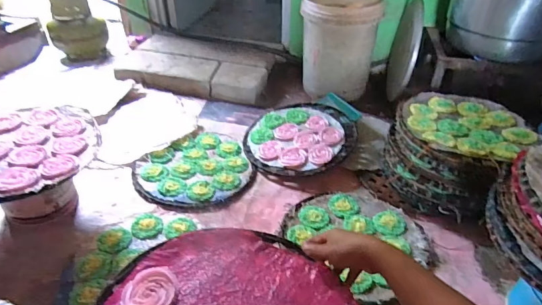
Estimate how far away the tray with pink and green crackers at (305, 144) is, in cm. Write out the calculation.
Endpoints: (242, 140), (356, 140)
Real span ≈ 37.8 cm
Span in pixels = 356 - 242 = 114 px
Focal length ≈ 370 px
Depth = focal length · real span / span in pixels = 370 · 37.8 / 114 = 122.7 cm
